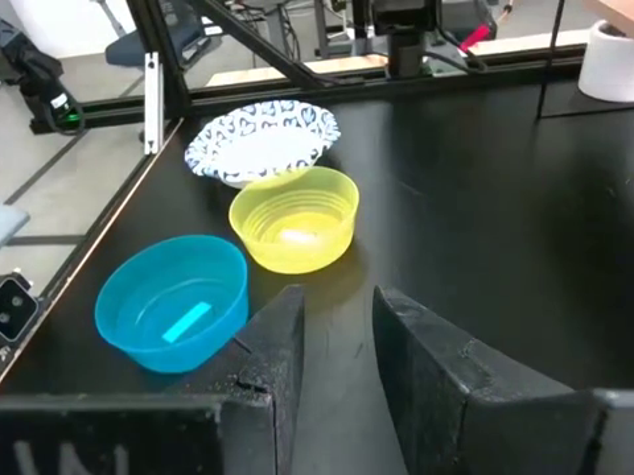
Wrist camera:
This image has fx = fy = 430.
Is the surface at (73, 389) nearer the camera than the surface at (222, 25), or is it the reverse?

The surface at (73, 389), by the look of it.

In this picture, how far from the camera is the surface at (424, 438)?

It's 0.077 m away.

What distance separates the surface at (65, 128) from the camera?

I'd estimate 0.762 m.

Guess how far the surface at (428, 118) is from the lens.

Roughly 0.577 m.

Find the real distance, not the image one, between the surface at (222, 25) and the surface at (259, 42).

Roughly 0.057 m.

Which object has the greater depth, the surface at (259, 42) or the surface at (21, 148)?

The surface at (21, 148) is further away.

